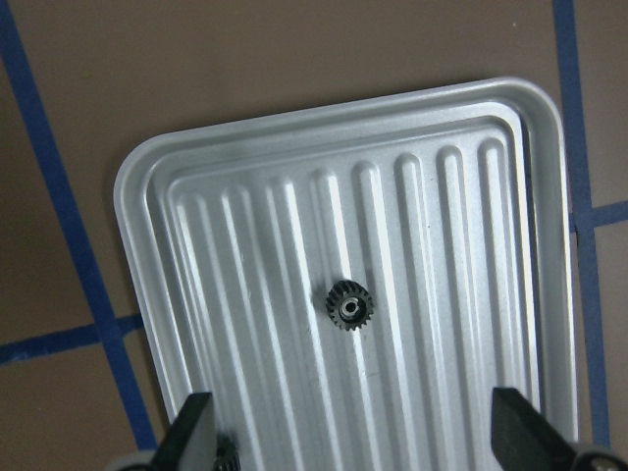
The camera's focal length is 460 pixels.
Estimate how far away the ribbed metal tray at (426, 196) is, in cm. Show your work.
True size ~ 20.6 cm
Edges: (147, 329), (568, 262)
Size in pixels = sqrt((568 - 147)**2 + (329 - 262)**2) = 426 px
Depth = focal length * true size / size in pixels = 460 * 20.6 / 426 = 22.2 cm
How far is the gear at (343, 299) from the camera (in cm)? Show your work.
True size ~ 2.2 cm
Edges: (332, 288), (365, 321)
Size in pixels = sqrt((365 - 332)**2 + (321 - 288)**2) = 47 px
Depth = focal length * true size / size in pixels = 460 * 2.2 / 47 = 21.5 cm
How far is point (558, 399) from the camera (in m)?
0.248
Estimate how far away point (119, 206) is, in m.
0.196
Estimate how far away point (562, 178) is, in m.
0.214
